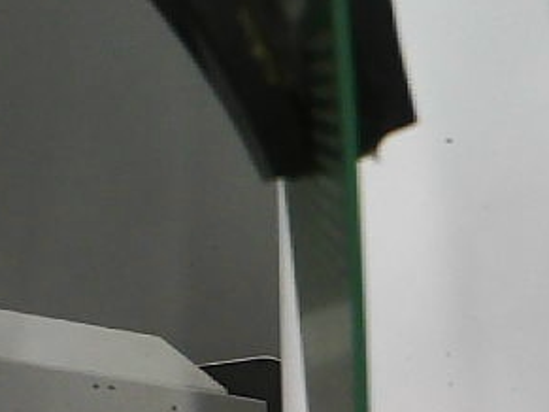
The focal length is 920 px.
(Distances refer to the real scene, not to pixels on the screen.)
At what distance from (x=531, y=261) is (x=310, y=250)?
16.0 cm

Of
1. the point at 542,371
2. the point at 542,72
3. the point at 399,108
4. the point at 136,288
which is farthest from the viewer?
the point at 136,288

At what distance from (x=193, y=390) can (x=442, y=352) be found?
0.530 meters

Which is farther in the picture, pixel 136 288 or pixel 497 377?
pixel 136 288

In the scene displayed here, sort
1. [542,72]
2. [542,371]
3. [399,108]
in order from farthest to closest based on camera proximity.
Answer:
[542,72] → [542,371] → [399,108]

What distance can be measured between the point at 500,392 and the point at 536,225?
0.167 feet

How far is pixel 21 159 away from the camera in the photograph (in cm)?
143.1

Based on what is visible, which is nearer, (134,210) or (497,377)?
(497,377)

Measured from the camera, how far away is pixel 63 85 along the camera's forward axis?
1.466 meters

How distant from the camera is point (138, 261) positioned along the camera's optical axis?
4.245 ft

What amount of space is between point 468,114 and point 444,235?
0.042 m

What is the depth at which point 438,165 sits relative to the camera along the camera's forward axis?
11.26 inches

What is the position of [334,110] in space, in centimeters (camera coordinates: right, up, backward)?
(0.6, 1.0, -9.5)

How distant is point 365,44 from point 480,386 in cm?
17.5

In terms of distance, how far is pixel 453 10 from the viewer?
30.8cm

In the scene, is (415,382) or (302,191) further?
(415,382)

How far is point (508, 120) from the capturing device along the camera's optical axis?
0.933 feet

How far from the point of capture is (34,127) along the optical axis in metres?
1.450

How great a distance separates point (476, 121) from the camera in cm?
28.8

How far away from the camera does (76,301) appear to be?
129.6 centimetres

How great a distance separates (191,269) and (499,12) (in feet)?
3.242

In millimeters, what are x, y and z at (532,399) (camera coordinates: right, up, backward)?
(71, -53, -246)

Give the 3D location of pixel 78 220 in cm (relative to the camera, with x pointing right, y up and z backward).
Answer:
(-28.0, -2.2, -135.5)
